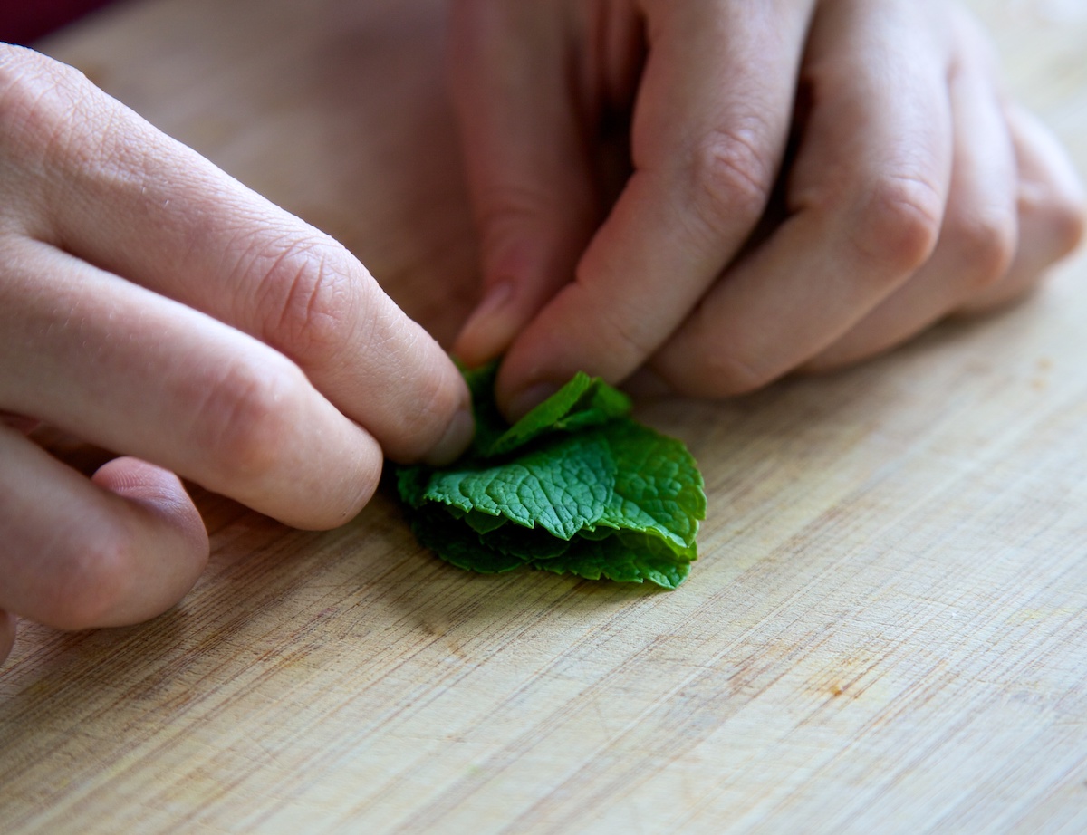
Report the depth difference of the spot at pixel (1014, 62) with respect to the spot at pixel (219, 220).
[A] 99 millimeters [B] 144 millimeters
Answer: A
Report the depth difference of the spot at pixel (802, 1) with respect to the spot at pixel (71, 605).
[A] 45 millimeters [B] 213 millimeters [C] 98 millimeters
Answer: A
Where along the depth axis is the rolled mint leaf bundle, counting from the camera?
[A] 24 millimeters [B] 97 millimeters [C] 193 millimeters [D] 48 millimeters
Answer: C
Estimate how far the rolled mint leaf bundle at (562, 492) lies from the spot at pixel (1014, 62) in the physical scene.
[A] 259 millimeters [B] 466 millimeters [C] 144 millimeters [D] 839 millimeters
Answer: C
